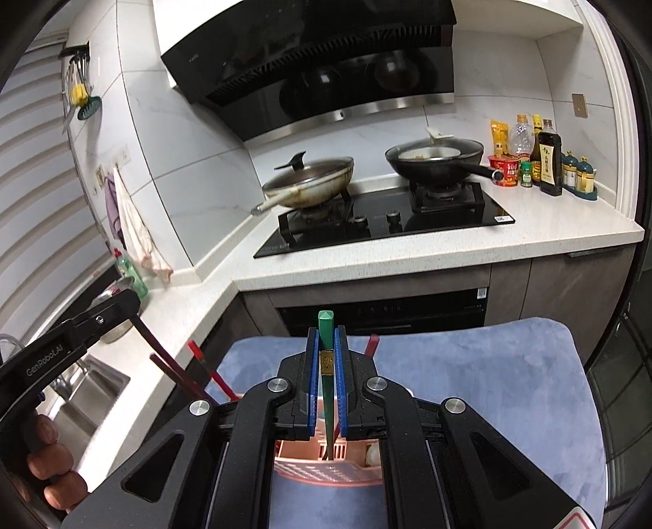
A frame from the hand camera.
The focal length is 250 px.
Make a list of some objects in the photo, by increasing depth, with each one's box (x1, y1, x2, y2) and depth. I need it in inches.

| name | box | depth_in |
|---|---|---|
| red chopstick | [323, 334, 379, 460] | 7.3 |
| black wok | [385, 137, 503, 188] | 22.4 |
| frying pan with lid | [251, 151, 354, 216] | 27.4 |
| black gas stove | [254, 181, 515, 258] | 31.2 |

